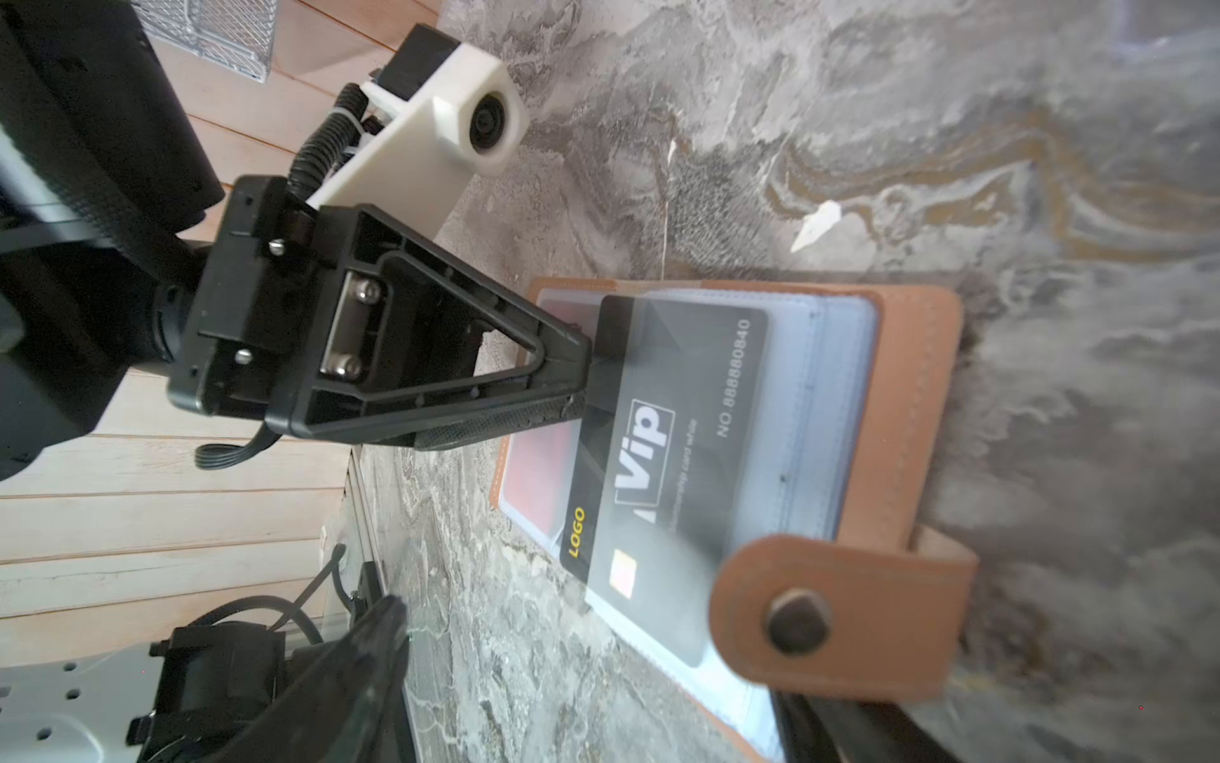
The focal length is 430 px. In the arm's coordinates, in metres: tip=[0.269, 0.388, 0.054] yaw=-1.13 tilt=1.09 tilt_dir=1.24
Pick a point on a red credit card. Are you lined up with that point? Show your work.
Red credit card: at (547, 463)
Spot straight below the gripper: (678, 598)
Offset right in the image ≈ -0.061 m
Offset up in the image ≈ 0.032 m
Image right, in the arm's axes = (cos(yaw), sin(yaw)) = (cos(-1.13), sin(-1.13)) = (0.427, -0.904)
Image up, in the arm's axes = (-sin(yaw), cos(yaw)) = (0.904, 0.427)
Move = offset right × image right + offset up × image up = -0.061 × (0.427, -0.904) + 0.032 × (0.904, 0.427) = (0.003, 0.069) m
New position = tip + move = (0.269, 0.388) + (0.003, 0.069) = (0.272, 0.457) m
Distance to move = √(0.003² + 0.069²) = 0.069 m
Lined up (within 0.02 m)? 0.069 ≥ 0.02, so no
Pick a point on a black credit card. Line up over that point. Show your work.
Black credit card: at (667, 430)
Spot straight below the gripper: (678, 598)
Offset right in the image ≈ -0.001 m
Offset up in the image ≈ 0.040 m
Image right, in the arm's axes = (cos(yaw), sin(yaw)) = (cos(-1.13), sin(-1.13)) = (0.427, -0.904)
Image up, in the arm's axes = (-sin(yaw), cos(yaw)) = (0.904, 0.427)
Move = offset right × image right + offset up × image up = -0.001 × (0.427, -0.904) + 0.040 × (0.904, 0.427) = (0.036, 0.018) m
New position = tip + move = (0.269, 0.388) + (0.036, 0.018) = (0.305, 0.406) m
Distance to move = √(0.036² + 0.018²) = 0.040 m
Lined up before the move (within 0.02 m)? 0.040 ≥ 0.02, so no
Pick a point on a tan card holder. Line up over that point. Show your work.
Tan card holder: at (918, 409)
Spot straight below the gripper: (678, 598)
Offset right in the image ≈ 0.056 m
Offset up in the image ≈ 0.041 m
Image right, in the arm's axes = (cos(yaw), sin(yaw)) = (cos(-1.13), sin(-1.13)) = (0.427, -0.904)
Image up, in the arm's axes = (-sin(yaw), cos(yaw)) = (0.904, 0.427)
Move = offset right × image right + offset up × image up = 0.056 × (0.427, -0.904) + 0.041 × (0.904, 0.427) = (0.061, -0.033) m
New position = tip + move = (0.269, 0.388) + (0.061, -0.033) = (0.330, 0.355) m
Distance to move = √(0.061² + (-0.033)²) = 0.069 m
Lined up before the move (within 0.02 m)? 0.069 ≥ 0.02, so no
